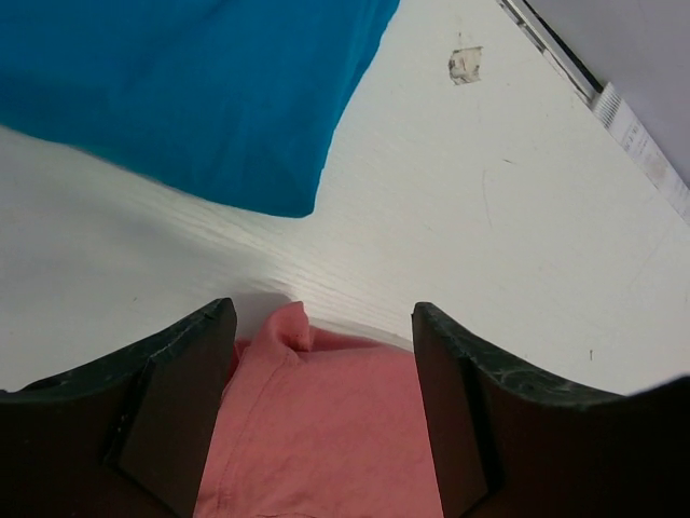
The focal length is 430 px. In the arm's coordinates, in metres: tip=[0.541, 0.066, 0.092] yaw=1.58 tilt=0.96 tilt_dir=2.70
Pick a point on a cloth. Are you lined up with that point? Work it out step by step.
Cloth: at (319, 434)
Spot straight below the gripper: (253, 291)
Gap right in the picture ≈ 0.035 m
Gap up in the picture ≈ -0.080 m
Picture right, in the arm's axes = (cos(yaw), sin(yaw)) = (cos(1.58), sin(1.58)) = (-0.009, 1.000)
Picture up, in the arm's axes = (-sin(yaw), cos(yaw)) = (-1.000, -0.009)
Move = gap right · picture right + gap up · picture up = 0.035 · (-0.009, 1.000) + (-0.080) · (-1.000, -0.009) = (0.080, 0.036) m
New position = tip + move = (0.541, 0.066) + (0.080, 0.036) = (0.621, 0.102) m
Length of the move = √(0.080² + 0.036²) = 0.088 m
Lined up (within 0.02 m)? 0.088 ≥ 0.02, so no
